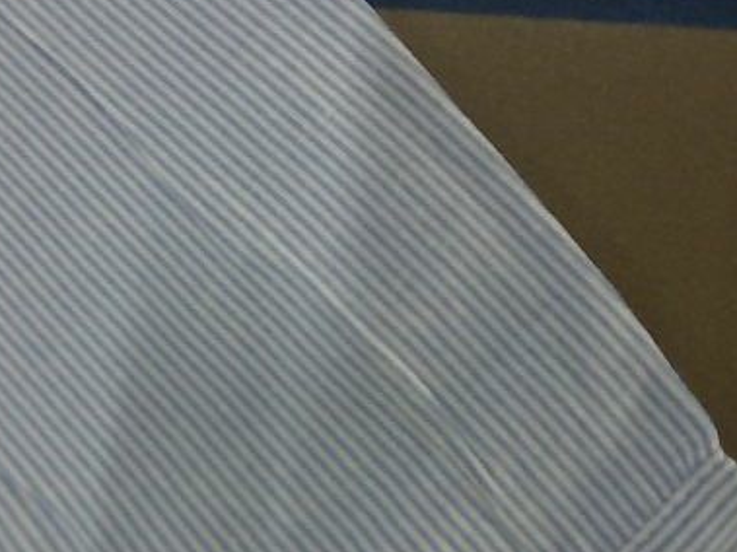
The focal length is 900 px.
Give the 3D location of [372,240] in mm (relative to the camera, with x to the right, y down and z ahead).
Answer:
(1, -7, 173)

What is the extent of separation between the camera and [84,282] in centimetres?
17.9

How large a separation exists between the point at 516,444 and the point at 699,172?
60mm

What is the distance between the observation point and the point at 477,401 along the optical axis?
0.17 meters

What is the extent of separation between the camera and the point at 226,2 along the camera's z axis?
0.18 m

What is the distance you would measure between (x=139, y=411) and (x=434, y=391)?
5.7cm

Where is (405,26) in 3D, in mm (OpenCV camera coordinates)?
(7, -49, 174)

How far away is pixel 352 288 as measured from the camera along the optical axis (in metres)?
0.17

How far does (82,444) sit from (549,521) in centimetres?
8.9

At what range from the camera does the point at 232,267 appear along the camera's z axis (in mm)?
176

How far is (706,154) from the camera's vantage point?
0.16 m

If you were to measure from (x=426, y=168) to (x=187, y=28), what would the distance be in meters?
0.06

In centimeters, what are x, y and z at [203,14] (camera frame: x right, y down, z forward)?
(-3.3, -5.2, 17.9)

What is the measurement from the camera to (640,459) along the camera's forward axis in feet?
0.54

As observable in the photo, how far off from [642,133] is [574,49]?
0.02m

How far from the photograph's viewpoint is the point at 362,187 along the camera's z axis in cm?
17.3

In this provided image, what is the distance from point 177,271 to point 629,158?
8.9cm

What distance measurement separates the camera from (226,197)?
0.579 ft
